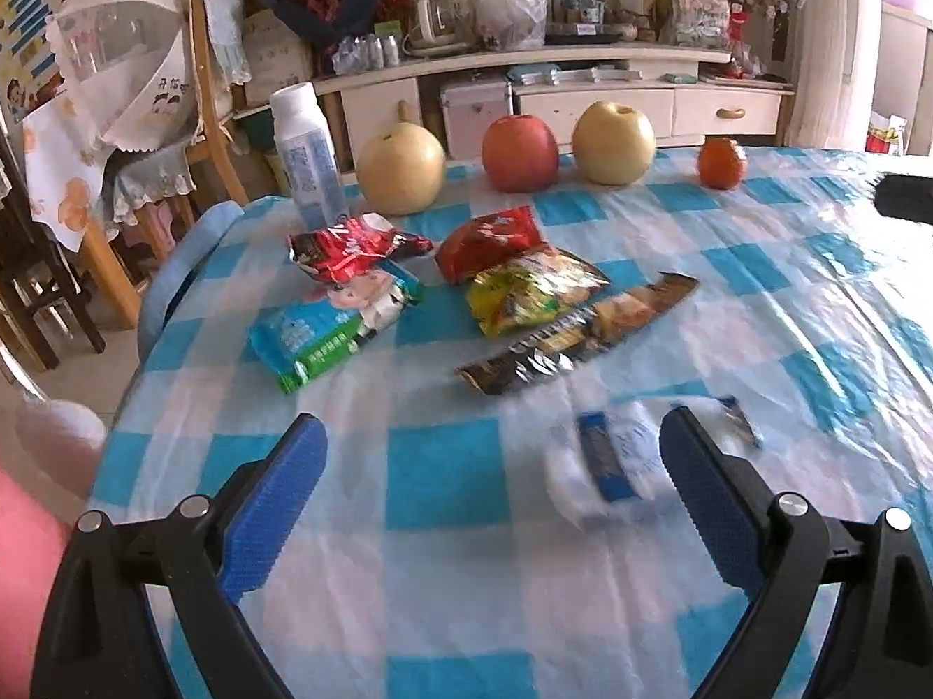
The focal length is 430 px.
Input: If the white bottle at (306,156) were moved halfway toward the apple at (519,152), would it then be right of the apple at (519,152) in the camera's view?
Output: no
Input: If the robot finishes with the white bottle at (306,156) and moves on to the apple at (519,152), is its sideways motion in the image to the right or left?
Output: right
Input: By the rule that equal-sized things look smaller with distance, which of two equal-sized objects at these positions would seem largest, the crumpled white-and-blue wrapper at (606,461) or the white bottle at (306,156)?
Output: the crumpled white-and-blue wrapper
